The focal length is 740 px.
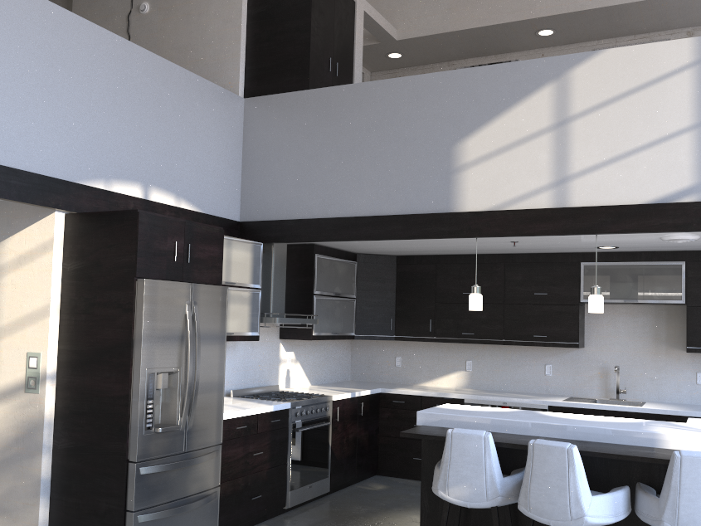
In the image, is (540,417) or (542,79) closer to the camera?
(540,417)

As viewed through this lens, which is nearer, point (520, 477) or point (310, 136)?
point (520, 477)

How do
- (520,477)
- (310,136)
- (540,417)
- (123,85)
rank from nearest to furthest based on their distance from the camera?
(520,477) < (540,417) < (123,85) < (310,136)

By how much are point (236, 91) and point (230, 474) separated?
10.9ft

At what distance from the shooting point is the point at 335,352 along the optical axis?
8.07 meters

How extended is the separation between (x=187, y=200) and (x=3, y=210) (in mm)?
1400

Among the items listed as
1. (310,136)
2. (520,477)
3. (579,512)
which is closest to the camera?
(579,512)

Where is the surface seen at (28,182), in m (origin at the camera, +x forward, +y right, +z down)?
(4.41, -1.94, -0.48)

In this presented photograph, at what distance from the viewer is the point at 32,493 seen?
178 inches

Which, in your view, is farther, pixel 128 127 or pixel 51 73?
pixel 128 127

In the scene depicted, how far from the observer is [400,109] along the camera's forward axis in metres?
5.84

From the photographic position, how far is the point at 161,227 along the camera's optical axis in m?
4.60

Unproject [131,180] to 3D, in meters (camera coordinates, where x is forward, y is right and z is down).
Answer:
(5.23, -1.56, -0.59)

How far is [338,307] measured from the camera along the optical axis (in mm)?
7356

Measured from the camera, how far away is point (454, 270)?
300 inches

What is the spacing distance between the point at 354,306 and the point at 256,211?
71.6 inches

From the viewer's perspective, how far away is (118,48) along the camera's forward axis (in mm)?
5135

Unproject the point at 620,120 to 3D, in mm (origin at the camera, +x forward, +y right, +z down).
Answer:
(5105, 1848, -975)

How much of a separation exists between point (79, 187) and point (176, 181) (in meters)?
1.01

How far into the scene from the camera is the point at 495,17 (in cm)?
755

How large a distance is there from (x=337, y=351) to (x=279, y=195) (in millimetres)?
2450

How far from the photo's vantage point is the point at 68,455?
4.51 m

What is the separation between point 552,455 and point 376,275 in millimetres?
4107
